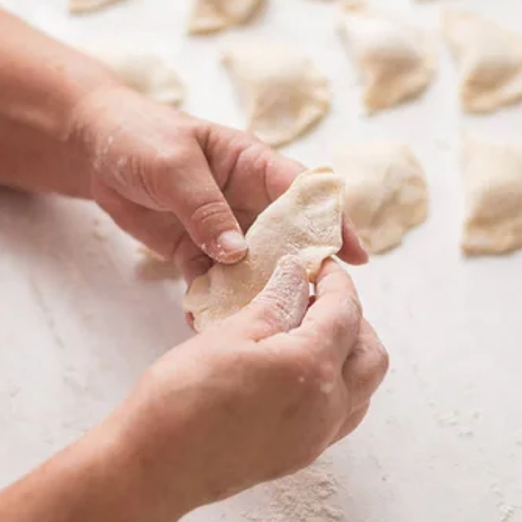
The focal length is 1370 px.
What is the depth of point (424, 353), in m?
0.668
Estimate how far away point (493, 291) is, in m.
0.691
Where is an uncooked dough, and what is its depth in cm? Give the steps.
Pixel: (272, 243)
Edge pixels: (194, 319), (343, 185)
Size in the image = √((343 − 194)² + (319 − 185)²) = 200 px
Physical size ≈ 8.5 cm
Depth = focal length × physical size ÷ size in the image = 1370 × 8.5 ÷ 200 = 58.2 cm
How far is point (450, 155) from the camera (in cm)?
74.5
